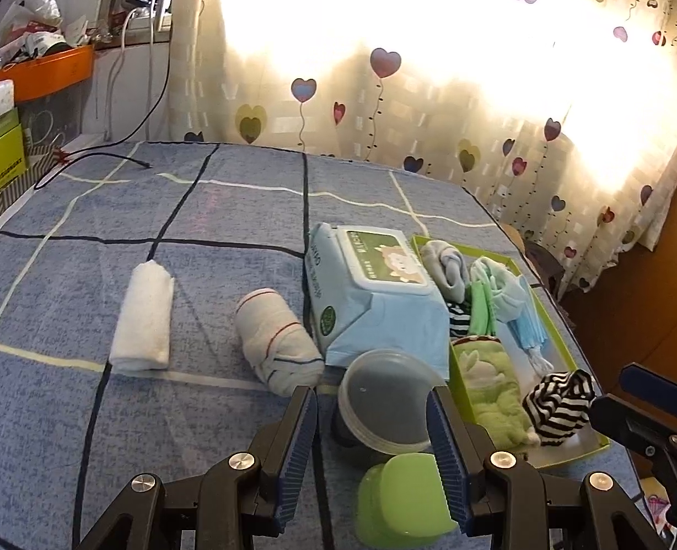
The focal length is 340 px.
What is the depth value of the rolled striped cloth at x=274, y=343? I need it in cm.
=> 21.6 cm
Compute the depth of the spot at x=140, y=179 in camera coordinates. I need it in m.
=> 0.421 m
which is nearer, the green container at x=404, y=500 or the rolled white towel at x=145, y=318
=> the green container
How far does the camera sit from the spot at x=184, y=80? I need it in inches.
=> 18.7 in
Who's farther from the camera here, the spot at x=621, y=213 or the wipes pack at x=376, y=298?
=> the spot at x=621, y=213
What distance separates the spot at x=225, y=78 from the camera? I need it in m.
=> 0.525 m
